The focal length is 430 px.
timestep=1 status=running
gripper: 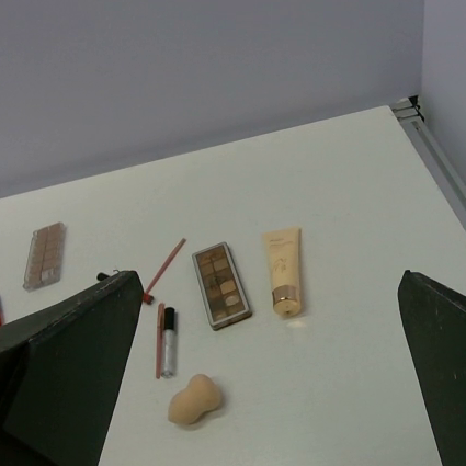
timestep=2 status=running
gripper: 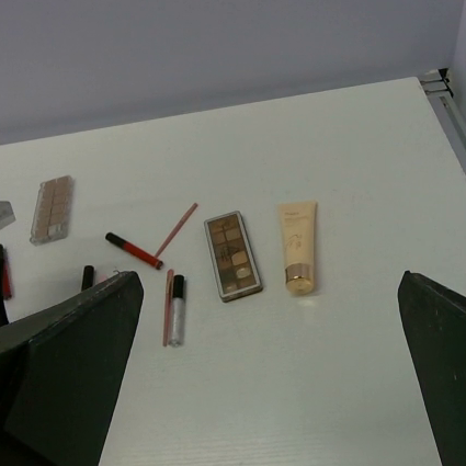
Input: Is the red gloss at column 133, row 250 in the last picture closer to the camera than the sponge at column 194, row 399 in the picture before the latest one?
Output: no
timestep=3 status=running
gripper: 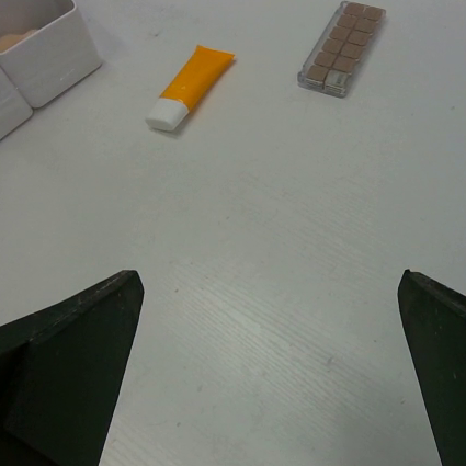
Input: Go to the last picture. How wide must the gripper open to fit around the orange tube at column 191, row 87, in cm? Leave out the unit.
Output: 3.7
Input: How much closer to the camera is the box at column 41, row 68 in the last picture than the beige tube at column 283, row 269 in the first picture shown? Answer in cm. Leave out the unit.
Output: 10.9
